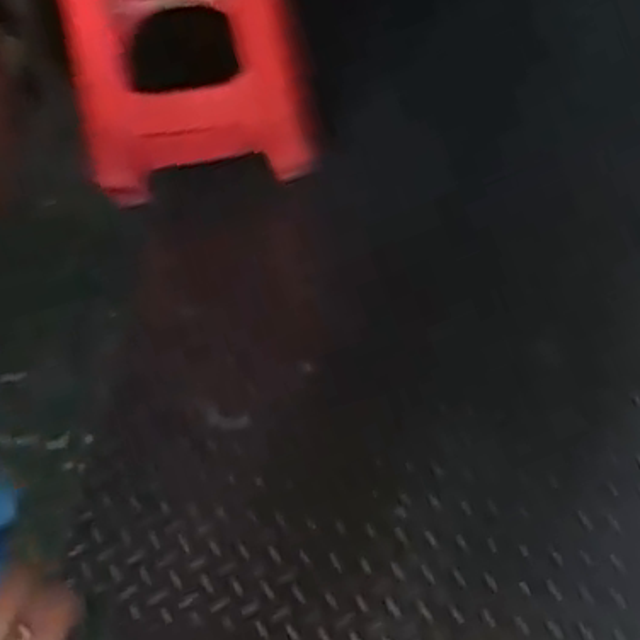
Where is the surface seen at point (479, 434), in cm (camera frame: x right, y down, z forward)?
(22.8, 16.2, 147.9)

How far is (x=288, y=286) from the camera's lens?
1589mm

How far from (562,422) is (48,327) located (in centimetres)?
76.6

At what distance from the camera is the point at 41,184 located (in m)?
1.836

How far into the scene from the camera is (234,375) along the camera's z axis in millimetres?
1541

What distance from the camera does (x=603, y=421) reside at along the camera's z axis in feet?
4.819

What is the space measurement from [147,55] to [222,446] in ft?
1.953

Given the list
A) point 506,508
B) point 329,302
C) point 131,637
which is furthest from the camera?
point 329,302

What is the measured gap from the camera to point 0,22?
67.29 inches

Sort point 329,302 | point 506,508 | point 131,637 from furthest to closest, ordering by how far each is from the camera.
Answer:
point 329,302 > point 506,508 > point 131,637

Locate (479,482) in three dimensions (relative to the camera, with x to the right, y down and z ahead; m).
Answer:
(0.222, 0.223, 1.447)

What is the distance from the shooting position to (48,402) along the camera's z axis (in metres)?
1.513

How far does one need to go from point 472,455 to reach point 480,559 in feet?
0.476

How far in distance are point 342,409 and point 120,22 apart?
659 mm

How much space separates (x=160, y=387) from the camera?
1529 millimetres

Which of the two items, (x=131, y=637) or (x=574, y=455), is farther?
(x=574, y=455)

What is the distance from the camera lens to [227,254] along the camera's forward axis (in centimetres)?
165.5

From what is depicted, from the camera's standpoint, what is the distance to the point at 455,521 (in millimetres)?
1423

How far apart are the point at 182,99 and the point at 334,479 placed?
628 mm

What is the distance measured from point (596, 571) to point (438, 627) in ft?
0.732

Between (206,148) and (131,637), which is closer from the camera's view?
(131,637)

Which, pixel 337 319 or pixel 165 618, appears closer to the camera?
pixel 165 618

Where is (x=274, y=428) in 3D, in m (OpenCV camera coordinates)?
(-0.065, 0.154, 1.513)
